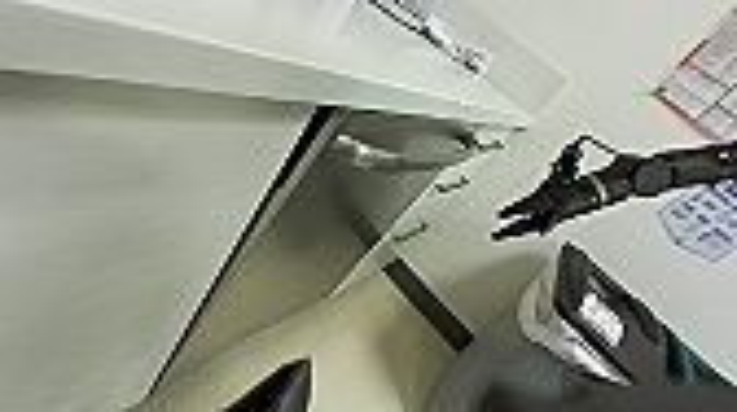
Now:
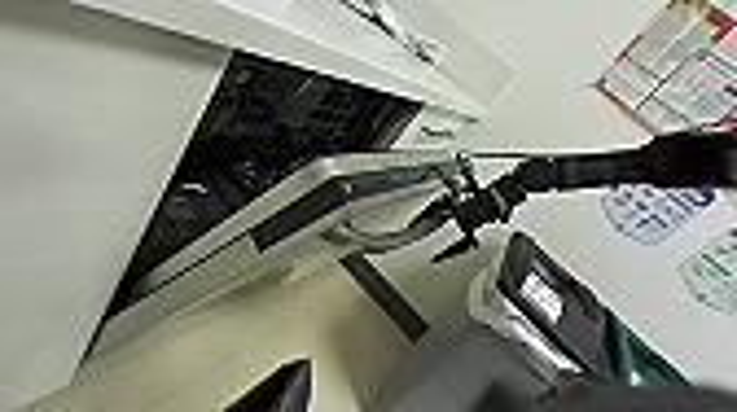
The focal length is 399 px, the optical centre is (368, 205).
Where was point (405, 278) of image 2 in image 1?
[449, 287]
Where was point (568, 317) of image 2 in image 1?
[629, 339]
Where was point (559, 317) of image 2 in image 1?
[620, 340]
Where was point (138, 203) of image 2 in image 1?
[221, 241]
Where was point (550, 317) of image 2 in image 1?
[611, 340]
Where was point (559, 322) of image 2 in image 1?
[620, 344]
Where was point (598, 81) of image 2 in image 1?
[657, 89]
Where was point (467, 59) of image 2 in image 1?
[515, 67]
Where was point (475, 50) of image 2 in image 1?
[524, 58]
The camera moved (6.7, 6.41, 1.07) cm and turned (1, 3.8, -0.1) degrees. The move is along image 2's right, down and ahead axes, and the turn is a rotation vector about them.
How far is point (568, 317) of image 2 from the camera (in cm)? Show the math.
Match in image 1: (629, 339)
Lens distortion: small
Corrected for the turn = (629, 339) rotated by (-1, -3.8, 0.1) degrees = (594, 342)
Parallax in x = 594 − 568 = 26 px
Pixels from centre = 594 − 368 = 226 px
Depth = (focal length × move right − pixels from centre × move ahead) ÷ parallax = (399 × 6.7 − 226 × 1.07) ÷ 26 = (2673.3 − 241.82) ÷ 26 = 2431.48 ÷ 26 = 93.5 cm
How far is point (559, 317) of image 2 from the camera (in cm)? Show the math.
Match in image 1: (620, 340)
Lens distortion: small
Corrected for the turn = (620, 340) rotated by (-1, -3.8, 0.1) degrees = (586, 343)
Parallax in x = 586 − 559 = 27 px
Pixels from centre = 586 − 368 = 218 px
Depth = (focal length × move right − pixels from centre × move ahead) ÷ parallax = (399 × 6.7 − 218 × 1.07) ÷ 27 = (2673.3 − 233.26) ÷ 27 = 2440.04 ÷ 27 = 90.4 cm
